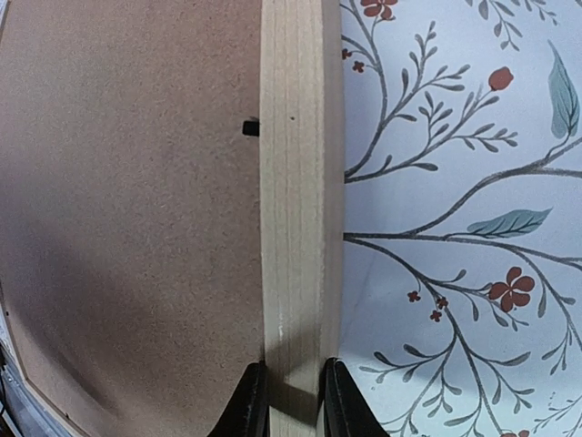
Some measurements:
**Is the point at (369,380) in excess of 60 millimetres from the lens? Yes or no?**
Yes

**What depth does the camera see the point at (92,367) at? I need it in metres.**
The camera is 0.154 metres from the point at (92,367).

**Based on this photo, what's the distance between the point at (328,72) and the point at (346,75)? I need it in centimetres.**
I get 2.2 centimetres.

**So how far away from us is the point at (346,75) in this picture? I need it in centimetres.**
That's 9.5 centimetres.

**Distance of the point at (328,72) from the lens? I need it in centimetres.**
About 7.6 centimetres from the camera.

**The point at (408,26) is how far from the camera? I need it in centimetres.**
Estimated at 8.5 centimetres.

